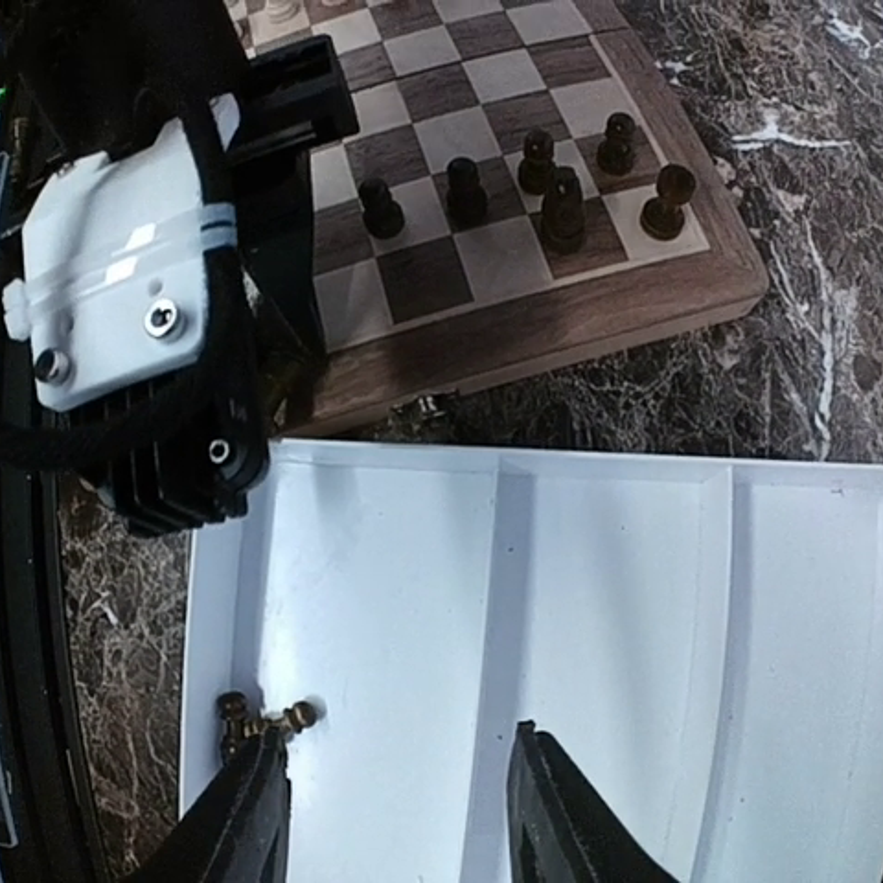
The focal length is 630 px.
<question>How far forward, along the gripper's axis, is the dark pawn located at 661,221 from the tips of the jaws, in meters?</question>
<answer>0.161</answer>
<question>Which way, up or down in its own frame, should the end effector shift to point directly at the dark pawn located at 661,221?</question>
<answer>up</answer>
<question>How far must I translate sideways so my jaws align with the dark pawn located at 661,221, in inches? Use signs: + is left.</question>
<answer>-3.8</answer>
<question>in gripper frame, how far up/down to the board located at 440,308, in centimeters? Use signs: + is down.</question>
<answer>-3.4</answer>
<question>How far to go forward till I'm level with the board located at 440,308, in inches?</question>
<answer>6.4</answer>
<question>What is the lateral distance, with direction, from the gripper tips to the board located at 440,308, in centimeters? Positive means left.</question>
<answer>-1.5</answer>
